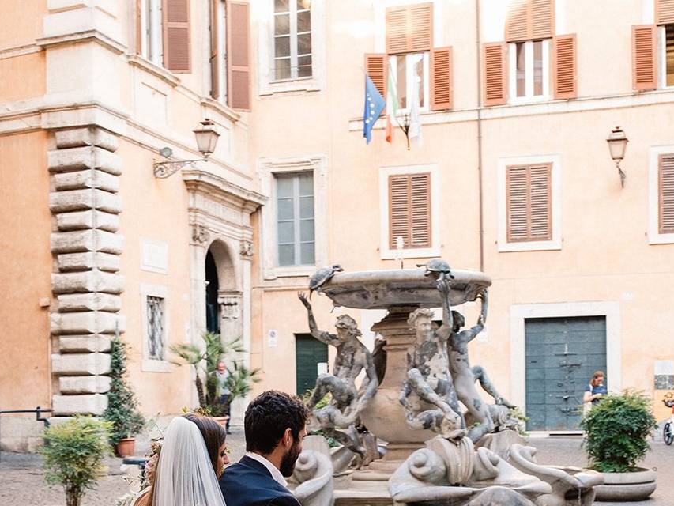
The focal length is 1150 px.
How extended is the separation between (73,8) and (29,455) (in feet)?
20.3

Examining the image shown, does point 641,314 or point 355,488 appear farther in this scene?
point 641,314

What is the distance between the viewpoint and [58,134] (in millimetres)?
16004

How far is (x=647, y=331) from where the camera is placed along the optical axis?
20008mm

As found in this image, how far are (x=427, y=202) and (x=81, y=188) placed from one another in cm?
749

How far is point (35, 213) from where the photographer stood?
53.0 feet

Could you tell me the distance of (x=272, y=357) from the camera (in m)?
21.9

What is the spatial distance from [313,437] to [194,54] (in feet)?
41.3

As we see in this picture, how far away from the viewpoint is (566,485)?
837 cm

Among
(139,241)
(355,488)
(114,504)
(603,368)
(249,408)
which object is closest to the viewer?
(249,408)

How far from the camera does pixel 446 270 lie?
28.0 ft

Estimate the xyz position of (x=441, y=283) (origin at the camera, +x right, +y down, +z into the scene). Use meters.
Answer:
(0.77, 0.22, 8.51)

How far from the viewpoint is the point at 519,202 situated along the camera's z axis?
20743 mm

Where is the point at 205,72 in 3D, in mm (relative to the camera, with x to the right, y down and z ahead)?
(-2296, -3160, 20125)

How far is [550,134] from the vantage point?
20.7m

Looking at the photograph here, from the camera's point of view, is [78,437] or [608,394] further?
[608,394]

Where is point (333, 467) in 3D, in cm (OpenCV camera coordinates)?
(-3, 159, 855)

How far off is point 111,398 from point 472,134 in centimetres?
874

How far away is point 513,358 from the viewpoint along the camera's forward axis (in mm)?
20555

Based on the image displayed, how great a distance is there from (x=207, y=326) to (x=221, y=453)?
59.3 feet

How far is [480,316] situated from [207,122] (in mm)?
9764

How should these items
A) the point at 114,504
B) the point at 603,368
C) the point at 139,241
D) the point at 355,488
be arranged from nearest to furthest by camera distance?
the point at 355,488, the point at 114,504, the point at 139,241, the point at 603,368

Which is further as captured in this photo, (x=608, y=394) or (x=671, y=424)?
(x=671, y=424)
